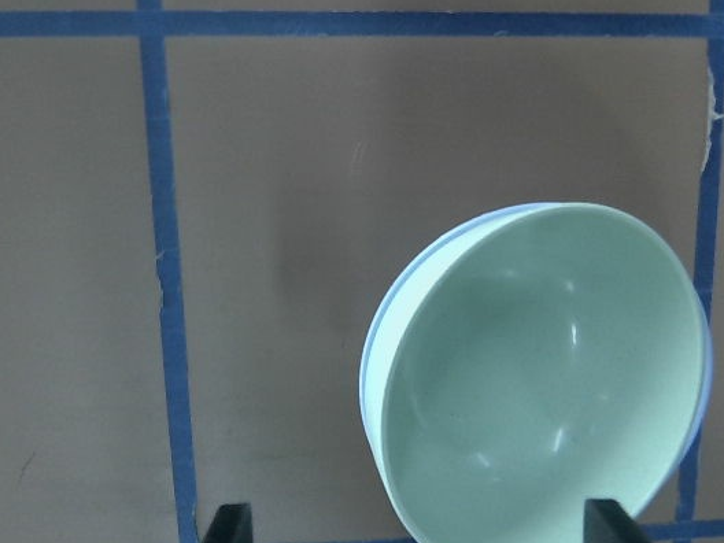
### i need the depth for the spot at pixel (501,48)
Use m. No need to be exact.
Roughly 0.27 m

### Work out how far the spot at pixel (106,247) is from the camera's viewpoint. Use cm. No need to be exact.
Roughly 27 cm

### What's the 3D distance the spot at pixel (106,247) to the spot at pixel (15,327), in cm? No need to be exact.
Roughly 5 cm

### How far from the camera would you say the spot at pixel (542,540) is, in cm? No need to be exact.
Roughly 24 cm

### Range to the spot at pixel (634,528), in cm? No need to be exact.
Roughly 13 cm

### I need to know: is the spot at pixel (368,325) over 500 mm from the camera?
No

